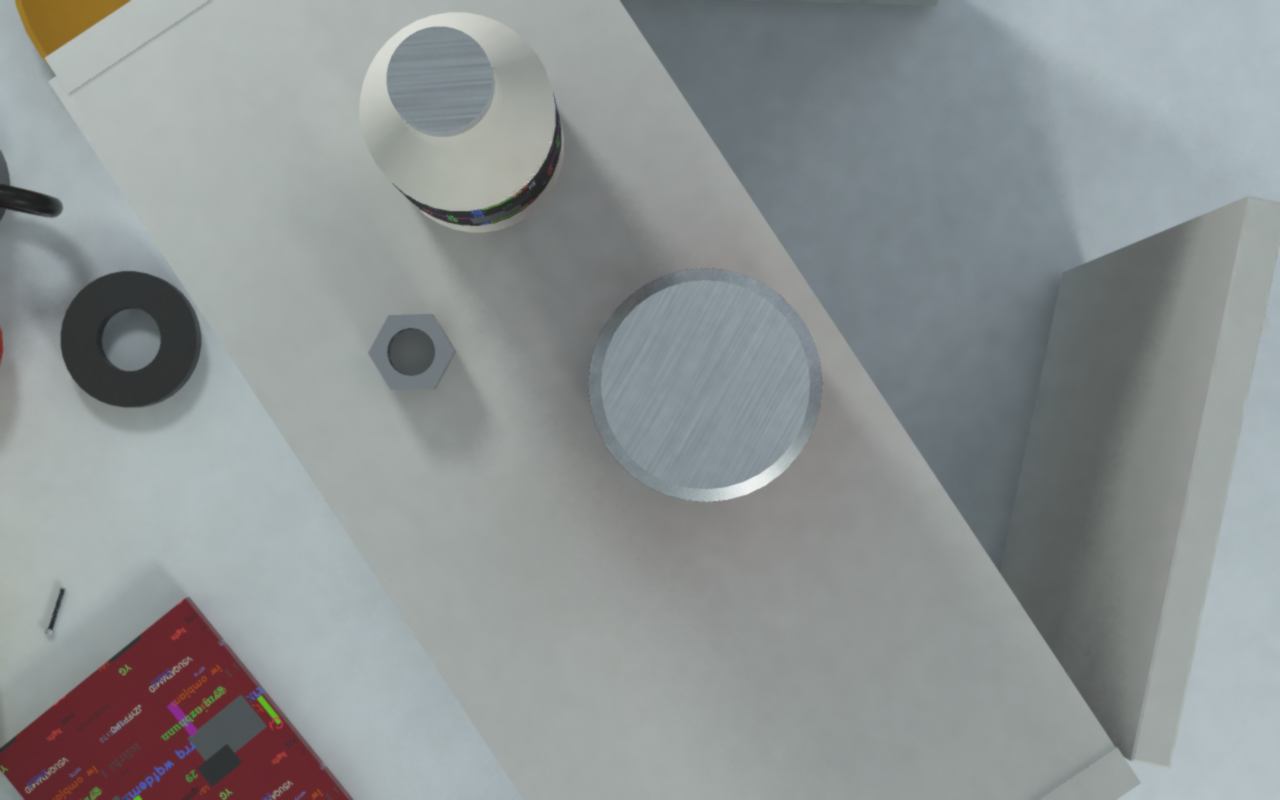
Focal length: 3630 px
Operator: Tell me the distance between the camera and the nut.
1: 0.6 m 2: 1.2 m
Robot: 2
Operator: Tell me how far into the scene the roll of tape sits, measured from the camera.
1: 1.8 m 2: 0.7 m 3: 1.1 m
Robot: 1
Operator: Compared to 0.01 m, is the nut wider?
1: No 2: Yes
Robot: 2
Operator: Who is nearer to the camera, the bottle or the bolt?
1: the bottle 2: the bolt
Robot: 1
